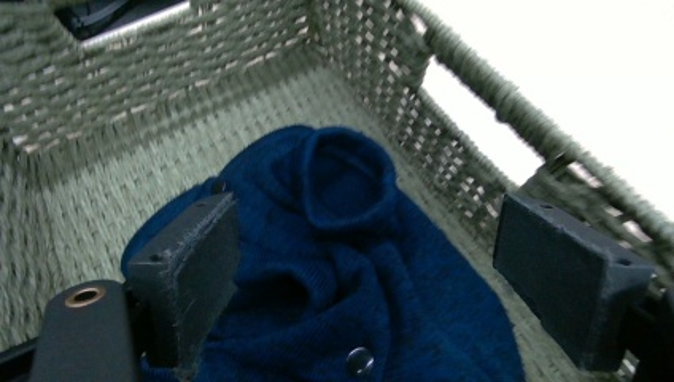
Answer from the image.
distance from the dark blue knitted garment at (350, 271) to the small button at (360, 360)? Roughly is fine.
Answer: 4 cm
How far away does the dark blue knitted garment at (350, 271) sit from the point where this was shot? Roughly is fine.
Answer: 17 cm
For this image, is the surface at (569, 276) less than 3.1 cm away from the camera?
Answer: no
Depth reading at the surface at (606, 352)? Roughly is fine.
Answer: 7 cm
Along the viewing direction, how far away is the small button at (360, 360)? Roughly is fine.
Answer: 15 cm
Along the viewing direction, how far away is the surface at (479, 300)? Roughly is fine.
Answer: 19 cm
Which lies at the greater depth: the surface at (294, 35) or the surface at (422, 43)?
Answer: the surface at (294, 35)
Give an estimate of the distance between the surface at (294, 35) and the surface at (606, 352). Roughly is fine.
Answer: 31 cm
